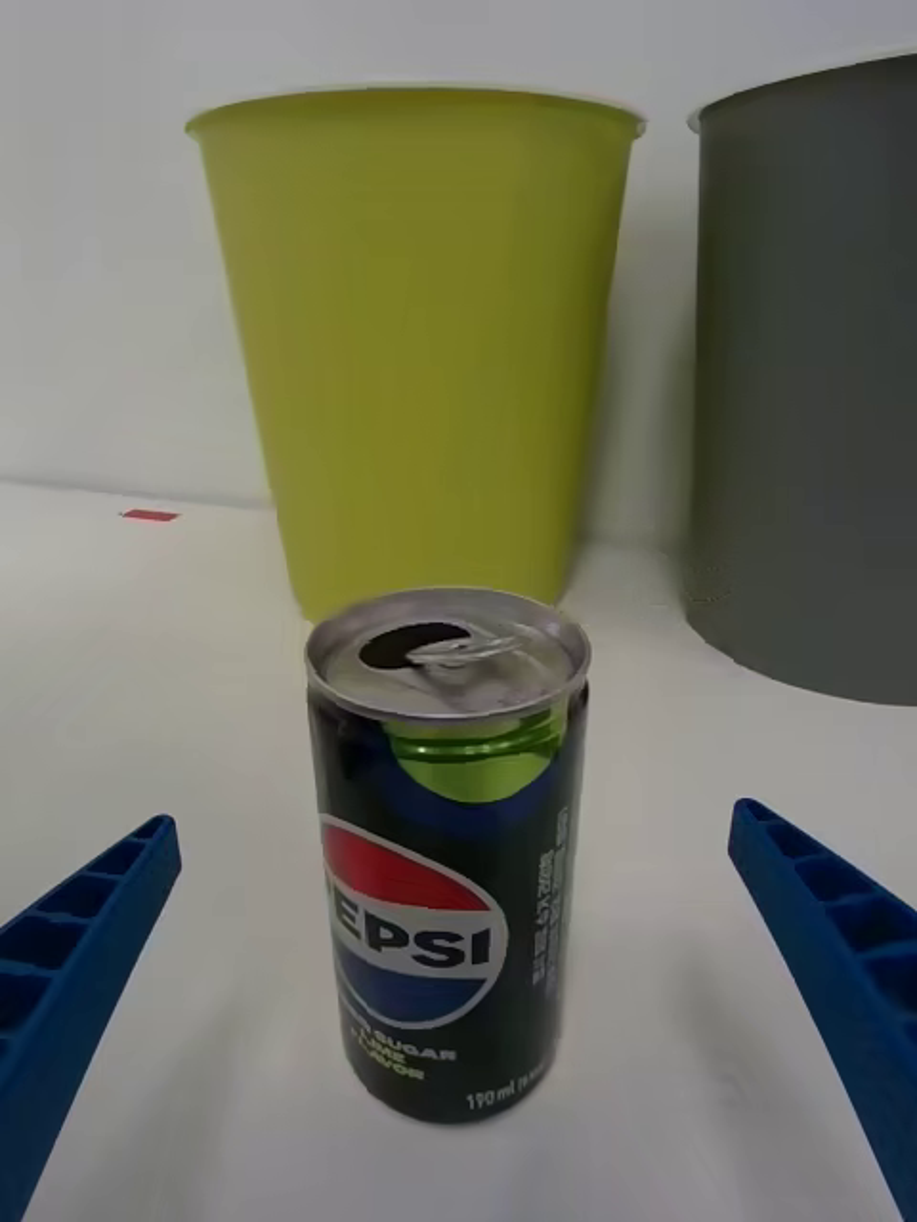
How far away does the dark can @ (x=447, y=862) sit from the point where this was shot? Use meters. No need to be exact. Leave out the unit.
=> 0.13
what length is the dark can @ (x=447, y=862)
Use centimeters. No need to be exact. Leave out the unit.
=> 11
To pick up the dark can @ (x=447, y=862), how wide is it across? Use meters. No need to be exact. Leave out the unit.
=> 0.05
